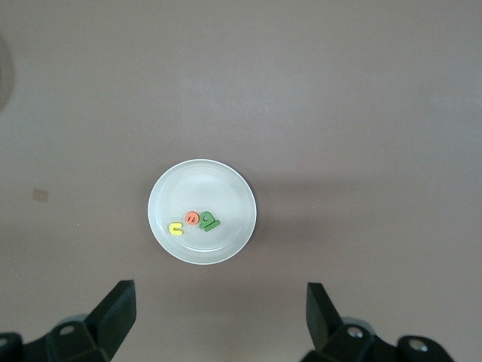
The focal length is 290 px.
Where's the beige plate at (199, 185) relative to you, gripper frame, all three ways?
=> 6.6 centimeters left; 1.0 centimeters up; 38.8 centimeters forward
